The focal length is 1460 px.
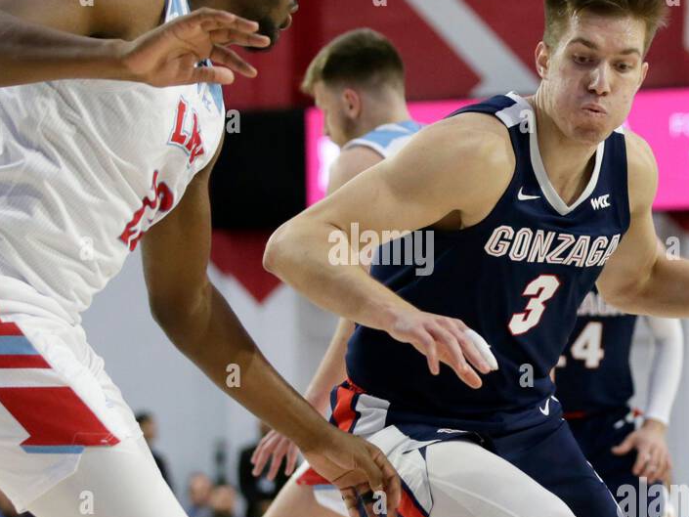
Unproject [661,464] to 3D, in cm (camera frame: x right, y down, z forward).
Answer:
(95, 62, 434)

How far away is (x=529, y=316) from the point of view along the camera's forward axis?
3.26 metres

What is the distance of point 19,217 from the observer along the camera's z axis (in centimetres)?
272

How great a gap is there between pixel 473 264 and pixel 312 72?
66.6 inches

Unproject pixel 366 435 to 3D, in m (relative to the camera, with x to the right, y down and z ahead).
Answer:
(0.05, 0.40, 3.28)

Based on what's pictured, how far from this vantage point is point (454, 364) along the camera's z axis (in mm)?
2654

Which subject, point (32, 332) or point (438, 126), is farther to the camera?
point (438, 126)

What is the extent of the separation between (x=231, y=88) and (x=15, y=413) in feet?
29.9

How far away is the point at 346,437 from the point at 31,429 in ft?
2.25

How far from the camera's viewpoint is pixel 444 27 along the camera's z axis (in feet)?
39.2

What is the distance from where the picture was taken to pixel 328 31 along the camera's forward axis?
12.1m

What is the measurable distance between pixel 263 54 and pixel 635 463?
7862 millimetres

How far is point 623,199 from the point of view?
3.31 m

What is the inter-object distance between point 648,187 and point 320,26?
894cm

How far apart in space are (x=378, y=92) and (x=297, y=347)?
288 inches

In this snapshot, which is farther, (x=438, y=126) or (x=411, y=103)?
(x=411, y=103)

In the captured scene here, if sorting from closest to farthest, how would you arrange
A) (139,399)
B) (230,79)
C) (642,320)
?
(230,79) → (642,320) → (139,399)

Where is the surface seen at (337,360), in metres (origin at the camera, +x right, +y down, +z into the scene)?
(-0.02, 0.28, 3.98)

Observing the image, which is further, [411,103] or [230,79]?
[411,103]

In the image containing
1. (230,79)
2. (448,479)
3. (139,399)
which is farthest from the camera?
(139,399)

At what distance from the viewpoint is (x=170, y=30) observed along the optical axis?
233 centimetres

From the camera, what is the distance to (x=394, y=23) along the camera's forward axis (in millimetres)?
12092

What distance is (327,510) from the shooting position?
368 centimetres
